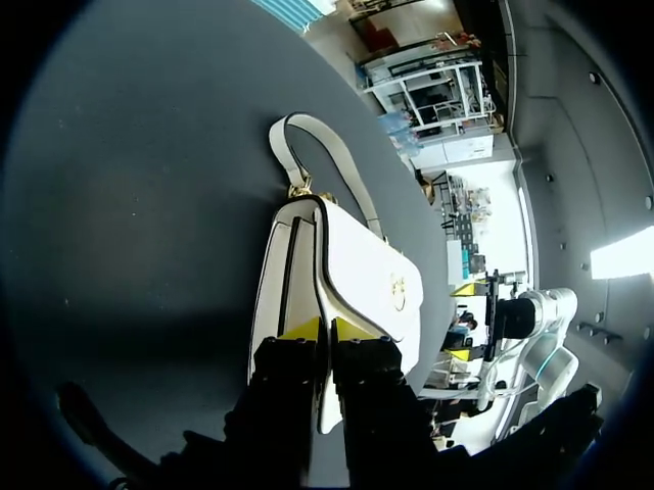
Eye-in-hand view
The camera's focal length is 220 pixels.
- depth at the surface at <468, 161>: 392.4 cm
- depth at the surface at <390, 203>: 36.5 cm
- depth at the surface at <364, 77>: 264.4 cm
- depth at the surface at <428, 261>: 64.1 cm
- depth at the surface at <343, 289>: 11.5 cm
- depth at the surface at <393, 309>: 15.8 cm
